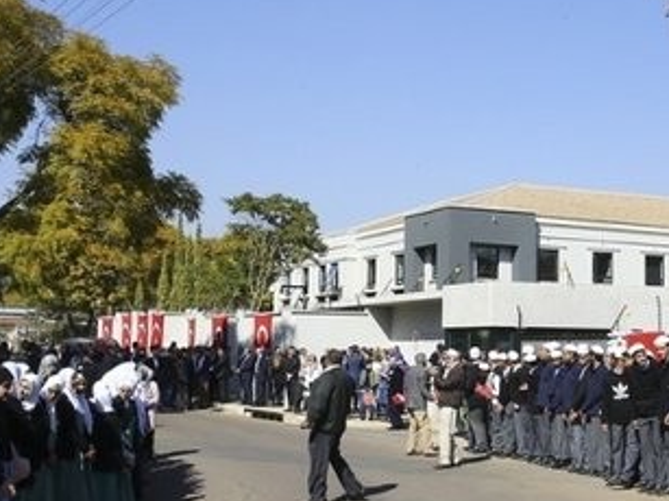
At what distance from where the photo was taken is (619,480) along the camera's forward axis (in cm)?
1697

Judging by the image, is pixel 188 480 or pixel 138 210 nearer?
pixel 188 480

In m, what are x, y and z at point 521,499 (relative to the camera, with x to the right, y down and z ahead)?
(2.20, 2.93, 15.28)

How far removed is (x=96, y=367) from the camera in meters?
19.9

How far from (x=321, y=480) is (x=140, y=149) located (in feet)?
73.4

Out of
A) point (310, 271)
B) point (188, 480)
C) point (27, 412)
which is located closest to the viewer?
point (27, 412)

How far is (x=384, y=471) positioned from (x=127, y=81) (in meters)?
19.0

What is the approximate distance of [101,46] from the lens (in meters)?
35.5

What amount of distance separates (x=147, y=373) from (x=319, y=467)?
120 inches

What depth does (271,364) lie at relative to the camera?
1354 inches

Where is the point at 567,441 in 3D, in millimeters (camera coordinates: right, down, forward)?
(3458, 2831, 19251)

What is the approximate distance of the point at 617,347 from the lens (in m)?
19.4

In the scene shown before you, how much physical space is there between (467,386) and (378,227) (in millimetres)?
36742

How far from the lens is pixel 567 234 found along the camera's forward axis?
176ft

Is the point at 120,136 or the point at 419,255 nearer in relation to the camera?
the point at 120,136

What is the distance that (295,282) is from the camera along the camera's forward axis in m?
67.0

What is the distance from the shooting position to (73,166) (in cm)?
3381

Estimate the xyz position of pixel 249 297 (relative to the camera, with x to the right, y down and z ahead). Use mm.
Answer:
(-4140, 2314, 65376)

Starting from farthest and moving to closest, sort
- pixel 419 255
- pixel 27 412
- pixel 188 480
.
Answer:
pixel 419 255 → pixel 188 480 → pixel 27 412

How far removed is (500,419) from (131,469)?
9.07 metres

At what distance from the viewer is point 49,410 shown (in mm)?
11927

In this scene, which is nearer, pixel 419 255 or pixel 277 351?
pixel 277 351

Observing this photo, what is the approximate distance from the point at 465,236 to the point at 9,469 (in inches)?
1677
